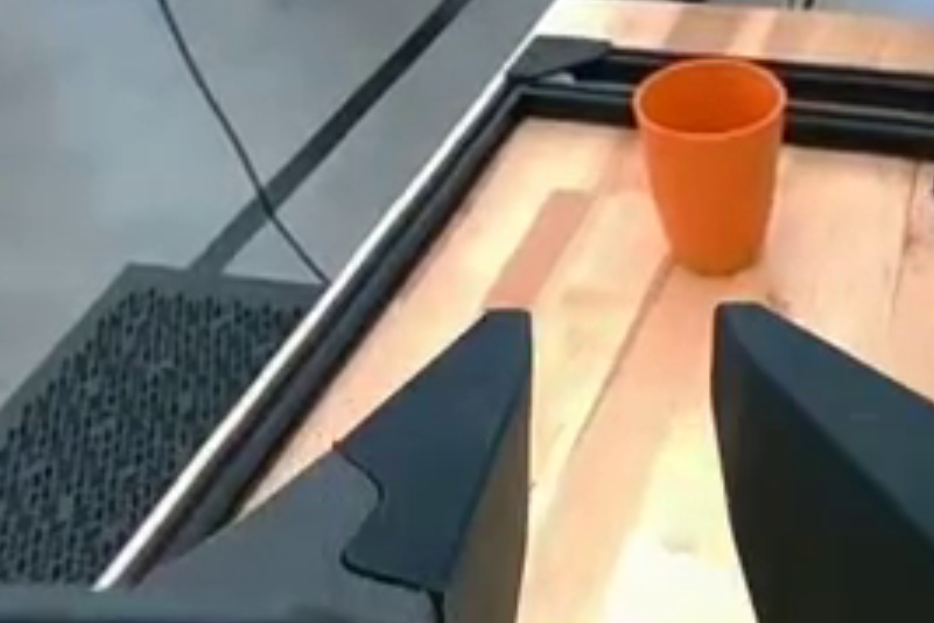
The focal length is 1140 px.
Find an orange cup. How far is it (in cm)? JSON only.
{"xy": [711, 103], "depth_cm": 64.2}
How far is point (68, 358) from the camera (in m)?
0.988
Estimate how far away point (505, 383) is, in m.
0.086
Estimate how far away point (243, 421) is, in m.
0.577
